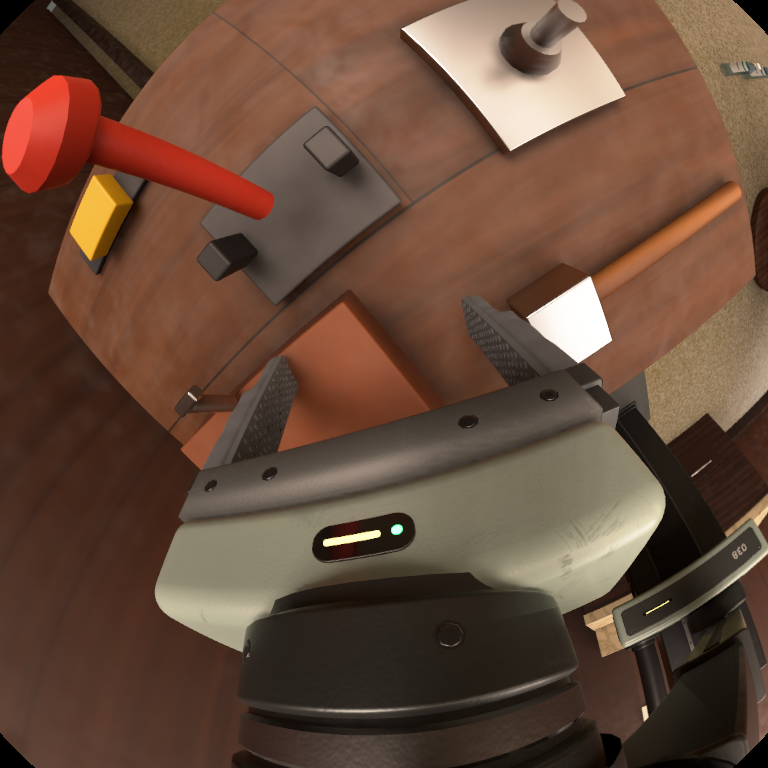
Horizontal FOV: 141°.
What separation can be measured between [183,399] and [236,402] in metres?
0.040

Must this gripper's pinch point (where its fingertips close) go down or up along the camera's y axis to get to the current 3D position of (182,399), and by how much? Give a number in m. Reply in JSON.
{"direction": "down", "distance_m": 0.033}

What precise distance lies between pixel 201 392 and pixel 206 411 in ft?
0.051

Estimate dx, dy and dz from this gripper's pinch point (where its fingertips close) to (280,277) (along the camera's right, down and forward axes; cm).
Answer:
(-6.3, -4.6, 0.7)

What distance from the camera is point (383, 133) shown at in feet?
0.503

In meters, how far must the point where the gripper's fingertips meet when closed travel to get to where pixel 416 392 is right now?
0.039

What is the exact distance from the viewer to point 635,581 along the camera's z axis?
0.500m

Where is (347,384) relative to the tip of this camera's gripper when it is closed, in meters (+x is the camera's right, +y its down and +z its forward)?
(-0.017, 0.024, 0.007)

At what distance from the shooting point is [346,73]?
5.07 inches

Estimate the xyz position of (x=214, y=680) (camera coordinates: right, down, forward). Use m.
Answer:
(-0.190, 0.333, 0.199)

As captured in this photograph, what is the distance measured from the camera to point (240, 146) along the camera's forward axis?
0.155 m

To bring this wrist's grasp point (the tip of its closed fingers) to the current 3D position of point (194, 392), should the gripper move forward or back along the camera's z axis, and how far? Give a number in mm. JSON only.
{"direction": "back", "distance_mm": 23}

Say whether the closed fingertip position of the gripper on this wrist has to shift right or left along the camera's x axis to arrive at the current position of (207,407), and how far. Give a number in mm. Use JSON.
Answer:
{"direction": "left", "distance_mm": 105}

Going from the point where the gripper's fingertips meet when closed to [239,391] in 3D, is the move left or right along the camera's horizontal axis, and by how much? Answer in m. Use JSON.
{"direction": "left", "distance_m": 0.096}

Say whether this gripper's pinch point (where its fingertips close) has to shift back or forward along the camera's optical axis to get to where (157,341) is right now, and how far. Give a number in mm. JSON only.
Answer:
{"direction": "forward", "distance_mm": 53}

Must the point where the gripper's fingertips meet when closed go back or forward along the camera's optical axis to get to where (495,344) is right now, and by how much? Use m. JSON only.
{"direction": "back", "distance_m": 0.051}

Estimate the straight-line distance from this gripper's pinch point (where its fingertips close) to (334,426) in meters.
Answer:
0.064

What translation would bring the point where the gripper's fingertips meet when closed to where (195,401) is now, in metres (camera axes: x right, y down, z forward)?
(-0.105, 0.034, -0.024)

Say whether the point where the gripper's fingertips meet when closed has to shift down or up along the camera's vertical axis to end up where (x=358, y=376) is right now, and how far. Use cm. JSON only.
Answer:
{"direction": "down", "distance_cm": 2.0}
